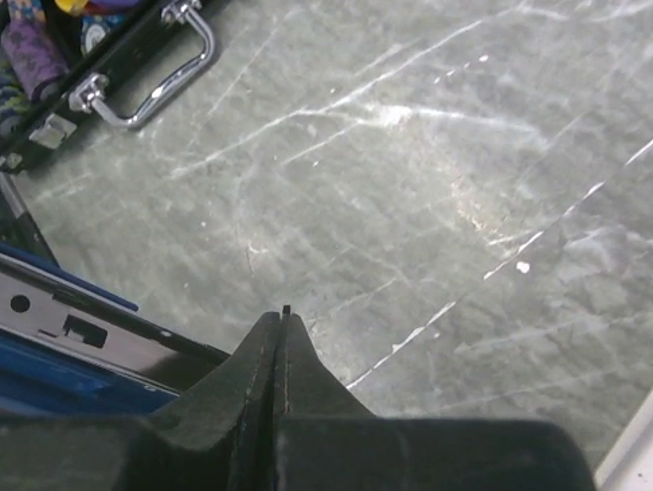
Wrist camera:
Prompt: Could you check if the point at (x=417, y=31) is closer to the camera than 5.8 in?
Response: no

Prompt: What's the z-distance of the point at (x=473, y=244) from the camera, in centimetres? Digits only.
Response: 30.8

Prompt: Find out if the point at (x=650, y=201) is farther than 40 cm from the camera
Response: no

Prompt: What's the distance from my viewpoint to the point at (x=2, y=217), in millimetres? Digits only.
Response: 424

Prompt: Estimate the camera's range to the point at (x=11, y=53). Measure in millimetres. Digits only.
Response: 394

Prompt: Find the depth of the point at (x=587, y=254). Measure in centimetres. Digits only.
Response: 28.9

